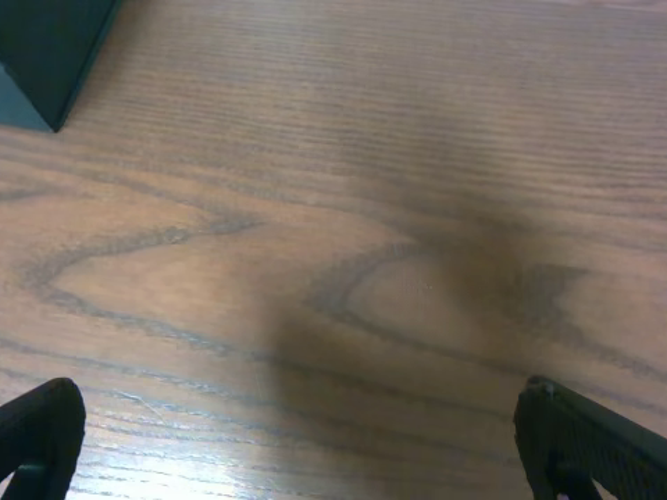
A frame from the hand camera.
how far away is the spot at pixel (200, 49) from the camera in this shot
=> around 261 millimeters
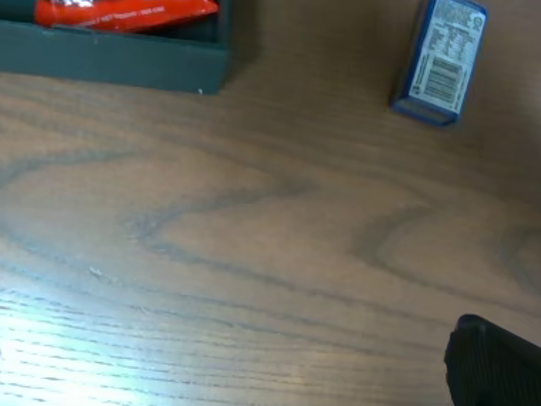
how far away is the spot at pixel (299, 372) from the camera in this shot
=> around 288 millimeters
